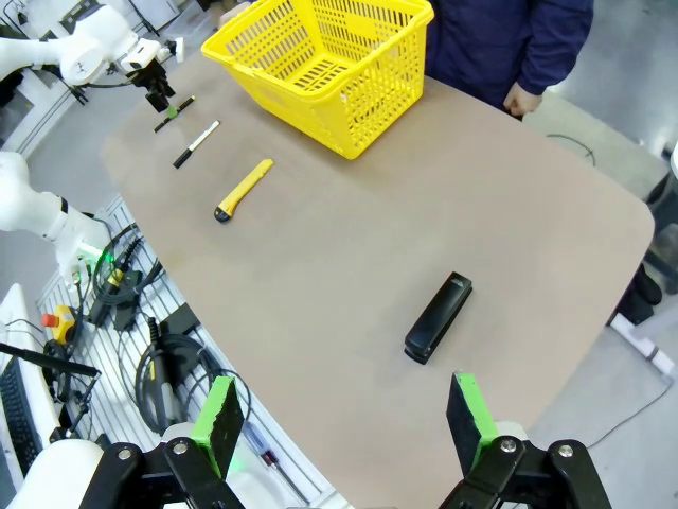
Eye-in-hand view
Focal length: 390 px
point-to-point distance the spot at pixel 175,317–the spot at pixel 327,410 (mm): 343
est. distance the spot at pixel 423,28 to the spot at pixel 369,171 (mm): 247
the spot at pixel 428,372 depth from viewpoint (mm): 468
